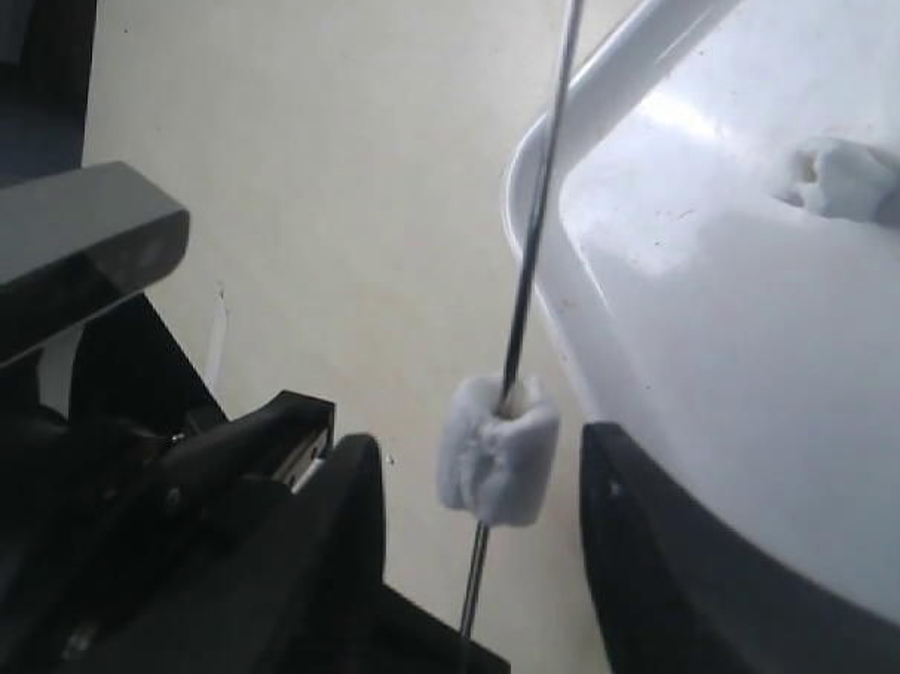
**gripper pushed 10 centimetres where it points... still short of the tray at pixel x=758, y=336? Answer yes or no.**
No

**Gripper needs to go left or right to reach the tray at pixel x=758, y=336? Reply in plain English.**
The side of the gripper that the tray at pixel x=758, y=336 is on is the right.

